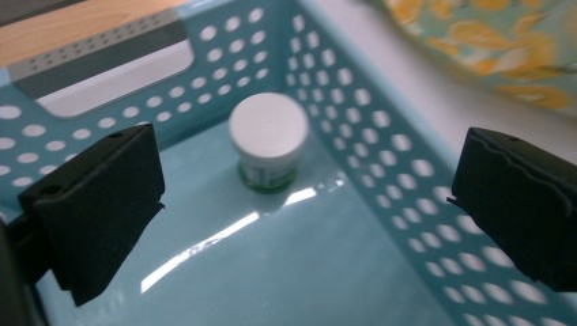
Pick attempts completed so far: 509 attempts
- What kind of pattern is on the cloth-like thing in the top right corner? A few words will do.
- Yellow-orange blotches on pale green
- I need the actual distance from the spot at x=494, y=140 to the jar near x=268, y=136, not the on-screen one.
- 9.9 centimetres
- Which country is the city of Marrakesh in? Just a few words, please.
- Morocco, in North Africa
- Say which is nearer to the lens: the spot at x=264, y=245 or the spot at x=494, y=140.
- the spot at x=494, y=140
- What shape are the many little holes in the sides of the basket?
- The little holes are round to oval in shape.
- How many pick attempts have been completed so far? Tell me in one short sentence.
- So far, 509 pick attempts have been completed.
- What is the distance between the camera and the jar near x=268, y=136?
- 15.0 centimetres
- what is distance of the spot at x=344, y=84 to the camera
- 15.7 centimetres
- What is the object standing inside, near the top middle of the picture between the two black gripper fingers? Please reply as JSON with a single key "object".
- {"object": "small container with a white lid"}
